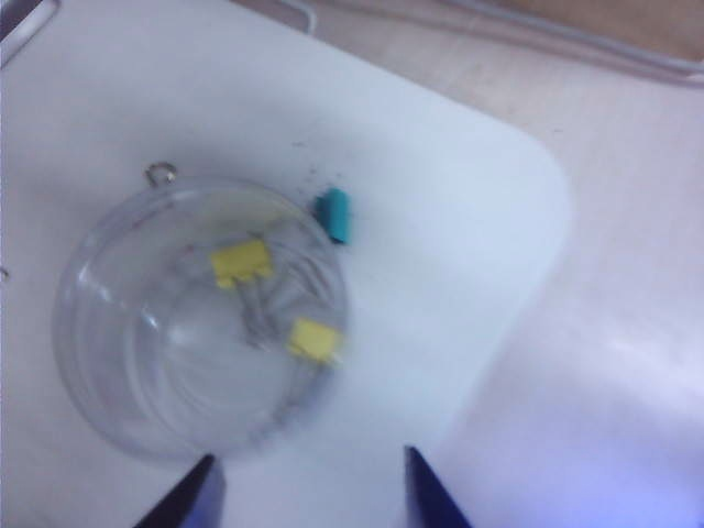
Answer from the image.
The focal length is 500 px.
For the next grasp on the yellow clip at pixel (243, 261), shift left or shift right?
left
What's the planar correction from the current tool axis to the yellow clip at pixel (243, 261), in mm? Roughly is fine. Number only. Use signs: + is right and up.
(-47, -32)
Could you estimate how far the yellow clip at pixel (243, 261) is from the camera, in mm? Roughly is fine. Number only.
233
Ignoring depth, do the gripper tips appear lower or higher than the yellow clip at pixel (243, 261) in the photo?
lower
